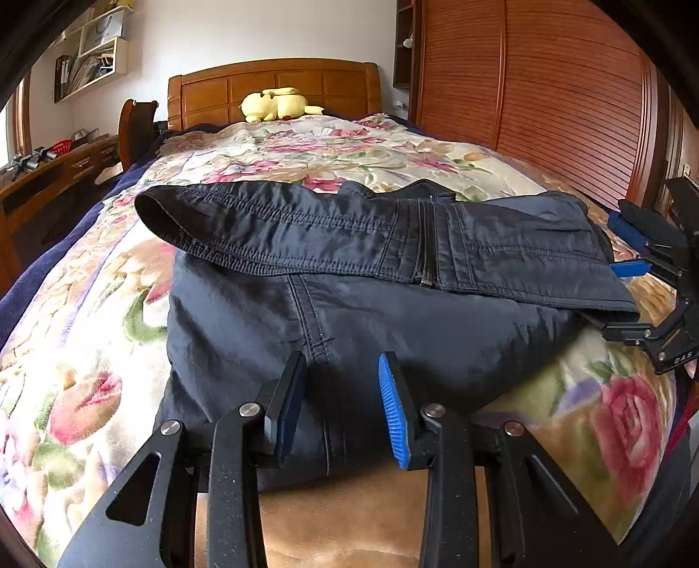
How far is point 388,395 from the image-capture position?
0.10m

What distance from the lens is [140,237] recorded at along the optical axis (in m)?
0.32

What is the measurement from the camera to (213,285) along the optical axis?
15.0 cm

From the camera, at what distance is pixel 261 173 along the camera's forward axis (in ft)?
1.78

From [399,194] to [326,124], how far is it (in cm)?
108.3

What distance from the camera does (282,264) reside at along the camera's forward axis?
0.17 meters

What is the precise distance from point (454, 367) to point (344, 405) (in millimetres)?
57

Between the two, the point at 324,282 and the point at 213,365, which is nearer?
the point at 213,365

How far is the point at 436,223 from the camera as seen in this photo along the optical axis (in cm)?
18.7

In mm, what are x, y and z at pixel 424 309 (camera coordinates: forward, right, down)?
(142, 44, 10)

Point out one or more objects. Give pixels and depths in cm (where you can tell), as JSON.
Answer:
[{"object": "slatted wooden wardrobe", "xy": [546, 109]}, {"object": "desk", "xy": [57, 171]}, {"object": "wooden headboard", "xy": [271, 83], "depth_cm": 128.8}, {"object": "dark navy garment", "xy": [393, 315], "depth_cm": 14.0}, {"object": "floral blanket", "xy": [79, 358]}, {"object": "yellow plush toy", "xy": [275, 105], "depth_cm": 119.3}]

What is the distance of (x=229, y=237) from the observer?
6.85 inches

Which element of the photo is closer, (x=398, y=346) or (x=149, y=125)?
(x=398, y=346)

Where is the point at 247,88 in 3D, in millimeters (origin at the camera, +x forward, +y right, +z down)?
(1253, -597, -1281)

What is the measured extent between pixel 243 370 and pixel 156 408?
0.290ft

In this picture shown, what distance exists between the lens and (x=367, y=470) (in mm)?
114

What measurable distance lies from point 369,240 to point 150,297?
0.717 feet

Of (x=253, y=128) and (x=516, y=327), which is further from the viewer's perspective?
(x=253, y=128)
